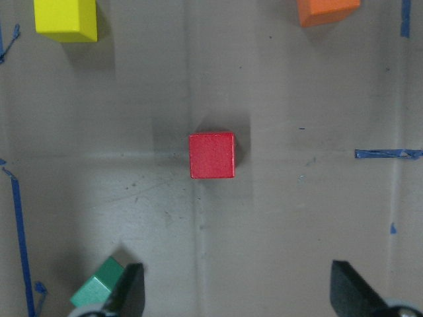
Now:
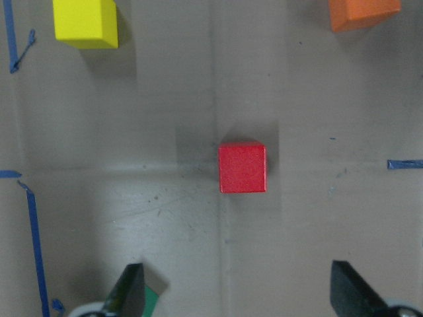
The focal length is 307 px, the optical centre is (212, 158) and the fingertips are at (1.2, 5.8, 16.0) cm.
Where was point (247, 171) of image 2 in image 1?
[216, 158]
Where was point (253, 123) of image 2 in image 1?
[226, 113]
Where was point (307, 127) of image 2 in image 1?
[277, 117]
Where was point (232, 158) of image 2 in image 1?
[202, 145]
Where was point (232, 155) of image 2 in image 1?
[203, 142]
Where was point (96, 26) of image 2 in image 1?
[73, 19]
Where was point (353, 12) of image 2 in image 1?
[315, 6]
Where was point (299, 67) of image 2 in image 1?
[269, 60]
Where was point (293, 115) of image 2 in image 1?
[263, 106]
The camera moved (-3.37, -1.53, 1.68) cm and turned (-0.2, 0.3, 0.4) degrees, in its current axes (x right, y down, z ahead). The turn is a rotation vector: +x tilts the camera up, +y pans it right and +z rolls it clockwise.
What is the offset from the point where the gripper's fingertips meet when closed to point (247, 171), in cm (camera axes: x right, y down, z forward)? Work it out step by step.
Same point in image 1: (216, 158)
Lens distortion: small
With the camera's turn undone = (216, 158) rotated by (0.2, -0.3, -0.4) degrees = (214, 157)
Parallax in x = 214 − 247 = -33 px
Pixels from centre = 214 − 212 = 2 px
Depth = (focal length × move right − pixels from centre × move ahead) / parallax = (307 × (-3.37) − 2 × 1.68) / (-33) = (-1034.59 − 3.36) / (-33) = -1037.95 / (-33) = 31.5 cm
Right of the camera = (x − centre x) × depth / focal length = (247 − 212) × 31.5 / 307 = 3.6 cm
Down from the camera = (y − centre y) × depth / focal length = (171 − 158) × 31.5 / 307 = 1.3 cm
From the fingertips = (right, down, depth) − fingertips = (3.6, 1.3, 31.5) − (1.2, 5.8, 16.0) = (2.4, -4.5, 15.5) cm
Would closing now pinch that exact spot? no
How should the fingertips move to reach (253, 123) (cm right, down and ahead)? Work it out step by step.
Same point in image 1: (226, 113)
Lens distortion: small
With the camera's turn undone = (226, 113) rotated by (0.2, -0.3, -0.4) degrees = (224, 112)
Parallax in x = 224 − 253 = -29 px
Pixels from centre = 224 − 212 = 12 px
Depth = (focal length × move right − pixels from centre × move ahead) / parallax = (307 × (-3.37) − 12 × 1.68) / (-29) = (-1034.59 − 20.16) / (-29) = -1054.75 / (-29) = 36.4 cm
Right of the camera = (x − centre x) × depth / focal length = (253 − 212) × 36.4 / 307 = 4.9 cm
Down from the camera = (y − centre y) × depth / focal length = (123 − 158) × 36.4 / 307 = -4.1 cm
From the fingertips = (right, down, depth) − fingertips = (4.9, -4.1, 36.4) − (1.2, 5.8, 16.0) = (3.7, -9.9, 20.4) cm
Would closing now pinch that exact spot? no
